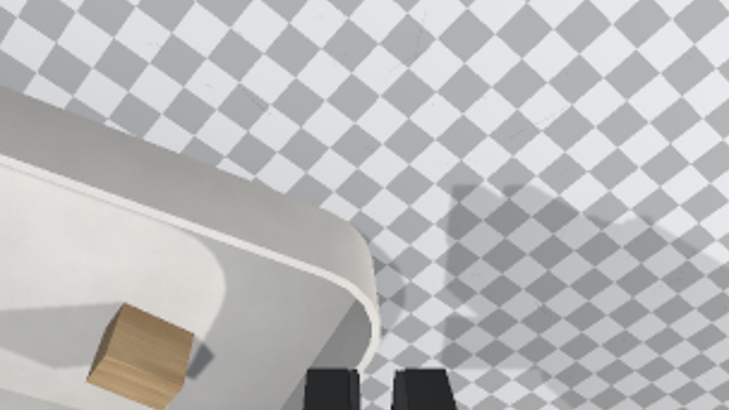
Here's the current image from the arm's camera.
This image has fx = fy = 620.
Next: depth of the point at x=229, y=360 minus depth of the point at x=545, y=58.
71 mm.

Next: depth of the block at x=142, y=358 minus depth of the point at x=461, y=15.
44 mm.

Next: depth of the tray at x=27, y=284 minus depth of the point at x=73, y=15.
59 mm.

Could you work out the distance between the tray at x=27, y=284 and the block at x=142, y=358?
58 mm.

